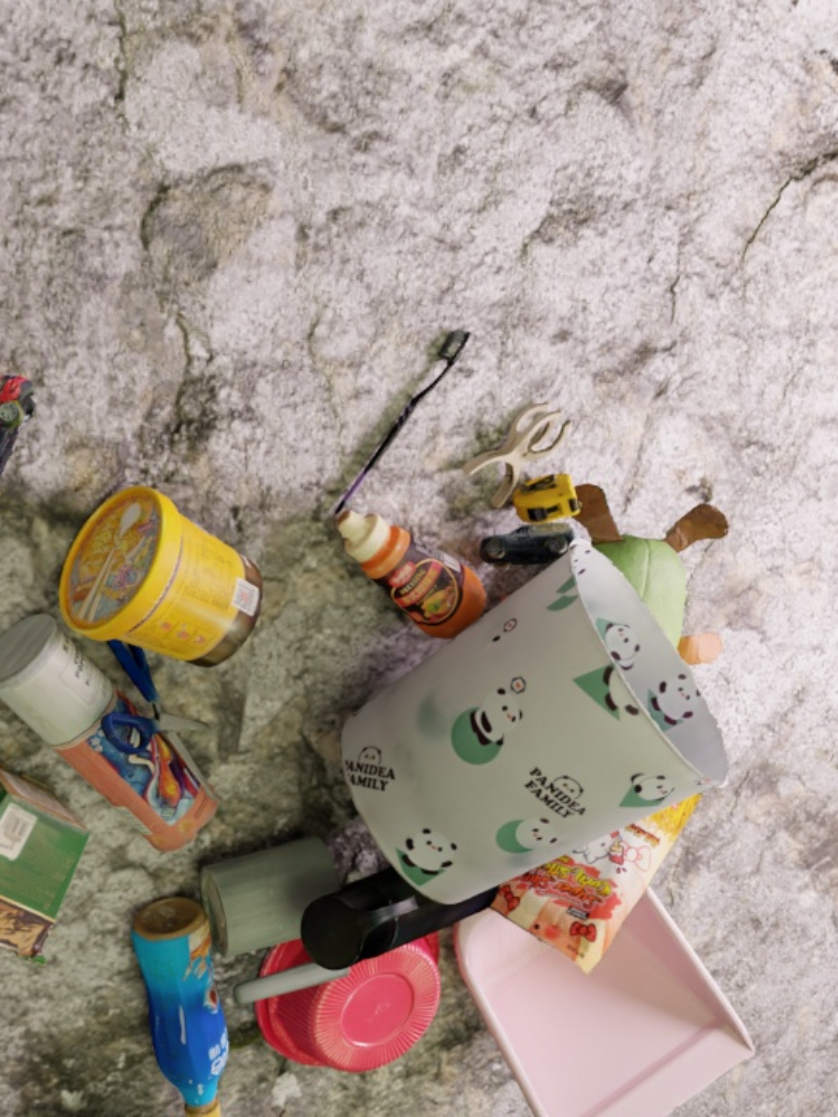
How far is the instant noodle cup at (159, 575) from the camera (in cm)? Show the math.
Edges: (79, 531), (235, 652)
Actual size across the line of sight ≈ 15.0 cm
Size in the image = √((235 - 79)² + (652 - 531)²) = 197 px
Focal length ≈ 1420 px
Distance from the camera = focal length × actual size / size in the image = 1420 × 15.0 / 197 = 108.1 cm
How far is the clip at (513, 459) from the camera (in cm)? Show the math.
Edges: (492, 497), (568, 424)
Actual size across the line of sight ≈ 9.1 cm
Size in the image = √((568 - 492)² + (497 - 424)²) = 105 px
Distance from the camera = focal length × actual size / size in the image = 1420 × 9.1 / 105 = 123.1 cm
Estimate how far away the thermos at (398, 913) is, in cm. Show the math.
Edges: (313, 962), (495, 887)
Actual size across the line of sight ≈ 17.0 cm
Size in the image = √((495 - 313)² + (962 - 887)²) = 197 px
Distance from the camera = focal length × actual size / size in the image = 1420 × 17.0 / 197 = 122.5 cm
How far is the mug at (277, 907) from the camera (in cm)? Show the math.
Edges: (260, 850), (299, 990)
Actual size across the line of sight ≈ 12.5 cm
Size in the image = √((299 - 260)² + (990 - 850)²) = 145 px
Distance from the camera = focal length × actual size / size in the image = 1420 × 12.5 / 145 = 122.4 cm
